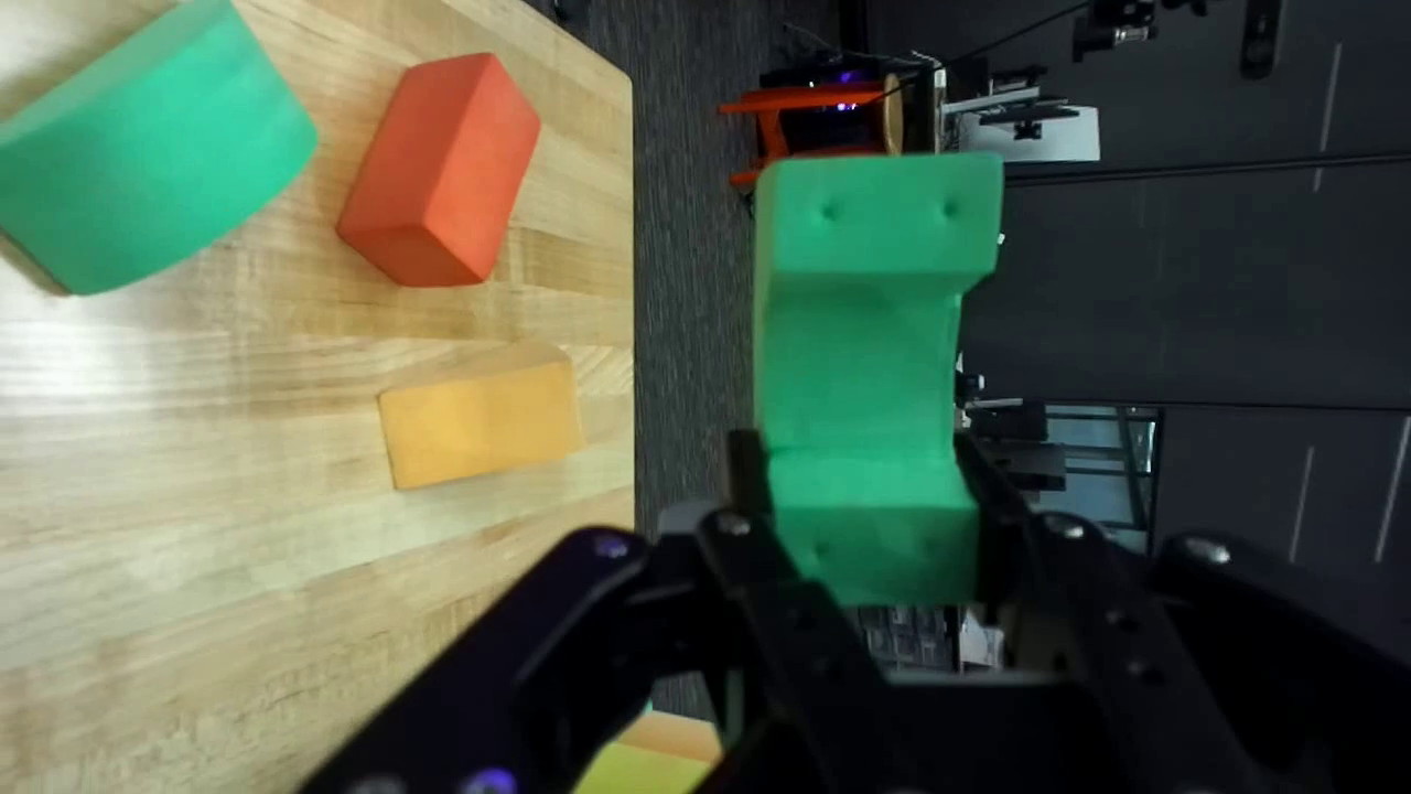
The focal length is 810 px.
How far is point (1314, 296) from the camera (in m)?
4.167
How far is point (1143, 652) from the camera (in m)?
0.091
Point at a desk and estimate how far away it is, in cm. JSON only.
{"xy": [221, 617], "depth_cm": 23.1}
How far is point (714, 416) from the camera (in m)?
3.219
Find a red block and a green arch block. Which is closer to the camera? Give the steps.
Red block: pixel (440, 171), depth: about 25.8 cm
Green arch block: pixel (871, 364), depth: about 15.1 cm
Depths: 15.1 < 25.8
Answer: green arch block
